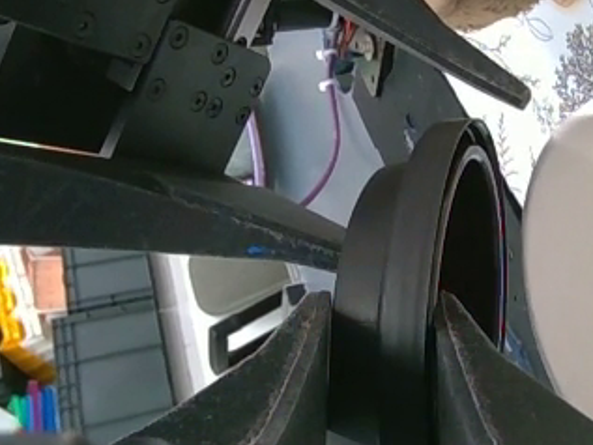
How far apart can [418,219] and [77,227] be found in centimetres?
8.5

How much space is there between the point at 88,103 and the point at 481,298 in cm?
11.5

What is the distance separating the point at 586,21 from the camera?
0.289m

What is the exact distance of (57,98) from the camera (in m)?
0.192

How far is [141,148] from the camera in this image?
0.674 feet

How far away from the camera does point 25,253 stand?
9.173 ft

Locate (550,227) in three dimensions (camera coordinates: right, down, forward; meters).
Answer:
(0.067, 0.001, 0.188)

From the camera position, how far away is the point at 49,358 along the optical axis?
2640mm

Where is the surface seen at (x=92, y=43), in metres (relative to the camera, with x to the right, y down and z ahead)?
(-0.046, -0.041, 0.175)

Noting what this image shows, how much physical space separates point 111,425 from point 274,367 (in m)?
2.441

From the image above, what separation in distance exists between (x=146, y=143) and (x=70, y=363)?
2.466 m

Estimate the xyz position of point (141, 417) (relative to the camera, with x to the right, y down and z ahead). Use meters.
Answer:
(-0.485, 0.620, 2.414)

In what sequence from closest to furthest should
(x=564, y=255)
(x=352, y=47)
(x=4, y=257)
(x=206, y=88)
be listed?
(x=564, y=255) < (x=206, y=88) < (x=352, y=47) < (x=4, y=257)

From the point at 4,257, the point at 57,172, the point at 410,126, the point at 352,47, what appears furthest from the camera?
the point at 4,257

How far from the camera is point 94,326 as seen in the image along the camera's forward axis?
2.606 metres

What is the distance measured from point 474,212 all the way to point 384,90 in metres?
0.373

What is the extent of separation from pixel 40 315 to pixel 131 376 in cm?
41.3

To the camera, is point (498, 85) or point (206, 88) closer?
point (498, 85)

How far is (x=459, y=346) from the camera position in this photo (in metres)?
0.108

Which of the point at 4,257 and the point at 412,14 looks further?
the point at 4,257

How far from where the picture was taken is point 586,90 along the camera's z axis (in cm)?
29.8

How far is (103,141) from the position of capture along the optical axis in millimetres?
204

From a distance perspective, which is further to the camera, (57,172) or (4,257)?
(4,257)
